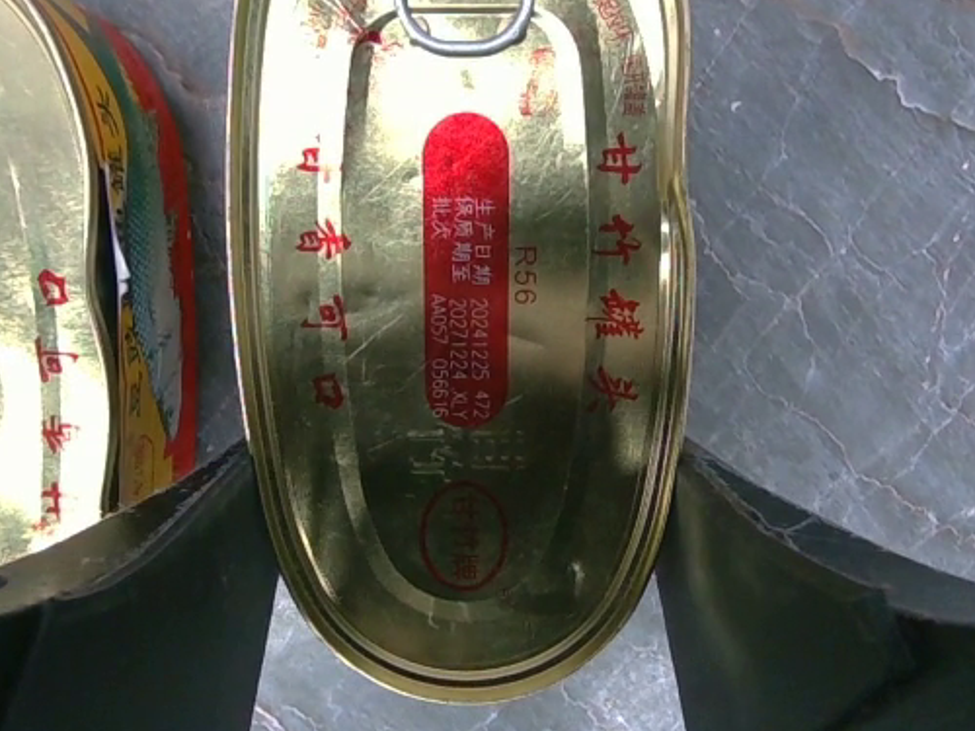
- The gold oval tin at 22,410 - right of the hand or not?
[A] No
[B] Yes
- A
